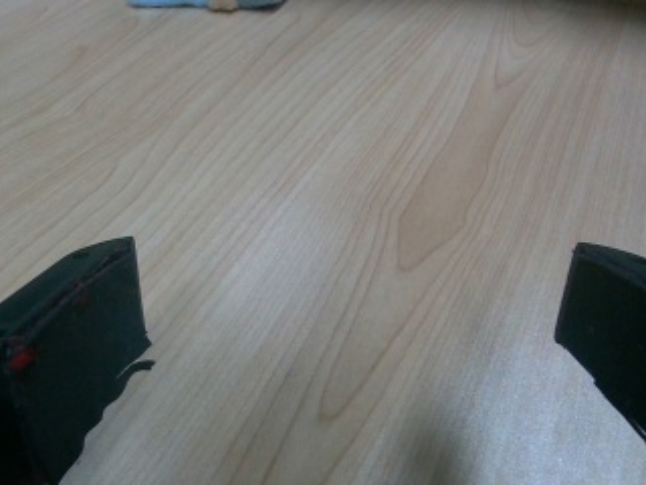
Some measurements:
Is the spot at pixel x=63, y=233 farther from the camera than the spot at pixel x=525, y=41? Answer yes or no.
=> no
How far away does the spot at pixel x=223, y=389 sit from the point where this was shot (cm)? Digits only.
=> 12.9
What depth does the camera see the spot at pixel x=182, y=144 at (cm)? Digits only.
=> 19.8
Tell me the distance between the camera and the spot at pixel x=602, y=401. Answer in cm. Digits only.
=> 12.8
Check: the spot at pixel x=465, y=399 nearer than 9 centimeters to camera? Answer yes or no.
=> no
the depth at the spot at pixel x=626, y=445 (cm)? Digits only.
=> 12.1
